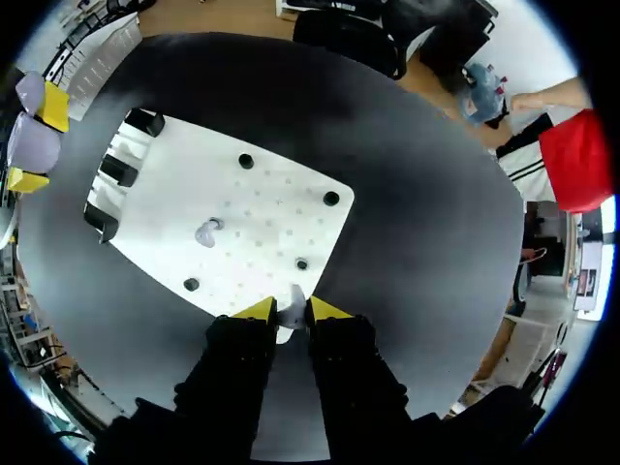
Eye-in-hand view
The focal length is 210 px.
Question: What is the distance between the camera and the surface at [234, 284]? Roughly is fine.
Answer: 169 mm

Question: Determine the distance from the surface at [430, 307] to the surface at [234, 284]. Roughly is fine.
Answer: 212 mm

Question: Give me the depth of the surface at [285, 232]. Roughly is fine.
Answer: 175 mm

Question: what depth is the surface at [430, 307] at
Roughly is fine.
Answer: 186 mm

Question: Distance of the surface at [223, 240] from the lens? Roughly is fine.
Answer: 170 mm

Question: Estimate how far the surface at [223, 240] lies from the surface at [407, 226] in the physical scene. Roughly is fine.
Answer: 178 mm

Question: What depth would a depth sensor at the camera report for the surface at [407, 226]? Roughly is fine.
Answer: 190 mm

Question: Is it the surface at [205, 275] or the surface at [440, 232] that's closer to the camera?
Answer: the surface at [205, 275]

